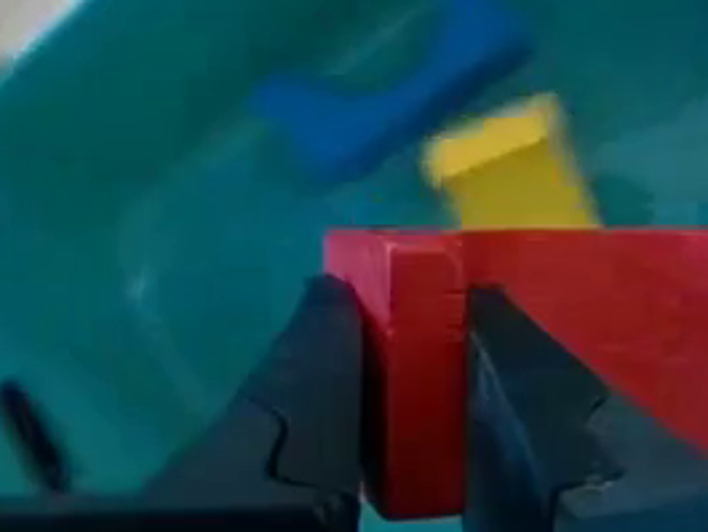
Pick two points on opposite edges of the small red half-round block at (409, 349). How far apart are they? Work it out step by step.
Physical size ~ 2.9 cm
Edges: (388, 234), (440, 515)
Size in the image = sqrt((440 - 388)**2 + (515 - 234)**2) = 286 px
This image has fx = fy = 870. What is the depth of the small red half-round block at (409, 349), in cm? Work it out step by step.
Depth = focal length * physical size / size in the image = 870 * 2.9 / 286 = 8.8 cm
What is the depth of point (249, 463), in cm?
6.3
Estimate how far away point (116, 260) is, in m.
0.262
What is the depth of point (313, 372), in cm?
7.9
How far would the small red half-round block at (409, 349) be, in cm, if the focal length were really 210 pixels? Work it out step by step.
Depth = focal length * physical size / size in the image = 210 * 2.9 / 286 = 2.1 cm
